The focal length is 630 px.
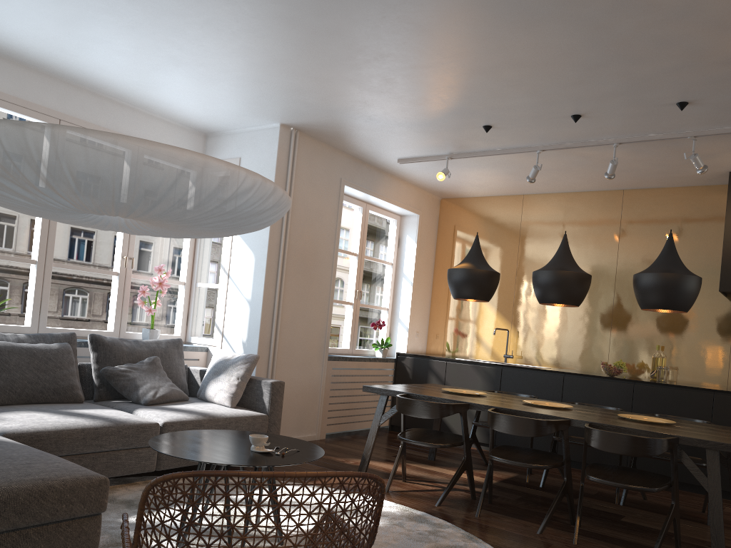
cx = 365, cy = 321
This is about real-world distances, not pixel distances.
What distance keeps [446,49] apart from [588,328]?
3.80m

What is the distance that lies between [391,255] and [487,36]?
45.9 feet

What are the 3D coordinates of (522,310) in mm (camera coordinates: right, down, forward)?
(1746, -127, 7003)

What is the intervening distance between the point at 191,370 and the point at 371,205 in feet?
9.28

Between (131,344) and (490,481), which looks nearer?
(490,481)

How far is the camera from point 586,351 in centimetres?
657

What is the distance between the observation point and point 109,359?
4.55 m

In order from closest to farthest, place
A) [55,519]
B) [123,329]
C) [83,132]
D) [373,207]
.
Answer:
[83,132] < [55,519] < [123,329] < [373,207]

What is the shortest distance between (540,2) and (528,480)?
351cm

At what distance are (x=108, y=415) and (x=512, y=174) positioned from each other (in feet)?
14.4

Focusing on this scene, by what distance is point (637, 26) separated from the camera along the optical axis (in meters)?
3.25

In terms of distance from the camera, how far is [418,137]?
5.41m

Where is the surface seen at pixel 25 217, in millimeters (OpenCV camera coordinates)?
(-26028, -7921, 48303)

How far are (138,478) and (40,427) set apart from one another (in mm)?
862

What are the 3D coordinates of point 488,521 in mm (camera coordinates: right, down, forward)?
(757, 1229, 3881)

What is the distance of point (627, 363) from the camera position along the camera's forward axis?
6.33 meters

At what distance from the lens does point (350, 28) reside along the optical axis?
358 centimetres

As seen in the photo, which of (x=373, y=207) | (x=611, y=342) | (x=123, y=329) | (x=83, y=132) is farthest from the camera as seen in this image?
(x=373, y=207)

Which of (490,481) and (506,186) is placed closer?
(490,481)

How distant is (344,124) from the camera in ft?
17.3

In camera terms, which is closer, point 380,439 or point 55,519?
point 55,519

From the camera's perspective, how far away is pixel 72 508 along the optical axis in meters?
2.44

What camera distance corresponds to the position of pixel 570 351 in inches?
263
